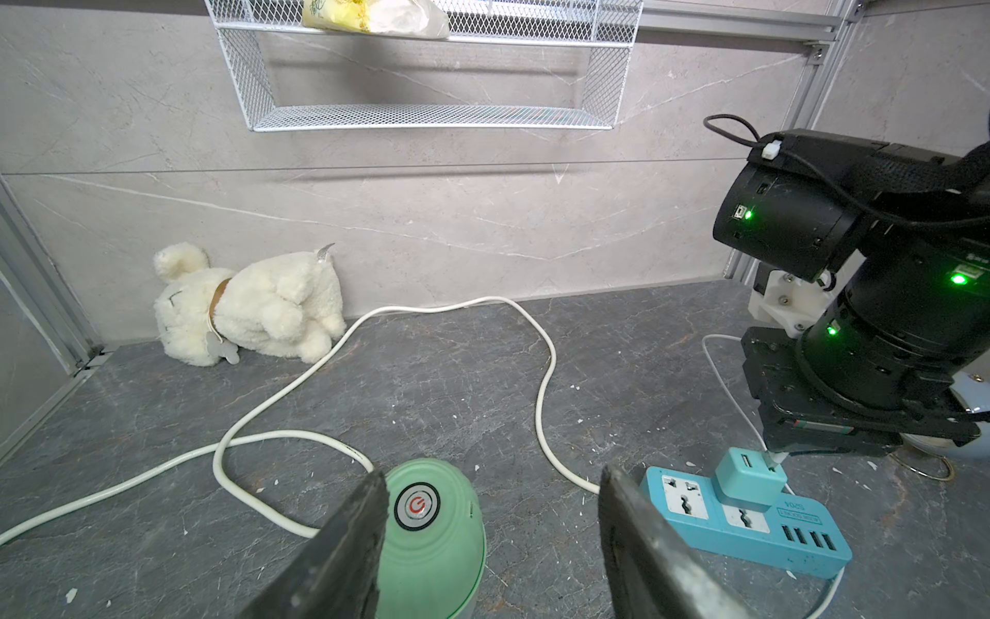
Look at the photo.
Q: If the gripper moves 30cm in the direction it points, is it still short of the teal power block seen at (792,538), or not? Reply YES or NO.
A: NO
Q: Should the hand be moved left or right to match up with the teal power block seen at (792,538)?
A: The lateral correction needed for the teal power block seen at (792,538) is to the right.
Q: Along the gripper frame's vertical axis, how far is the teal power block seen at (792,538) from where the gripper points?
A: On the wrist cam picture, the teal power block seen at (792,538) is away from where the fingers aim, vertically, by 22.4cm down.
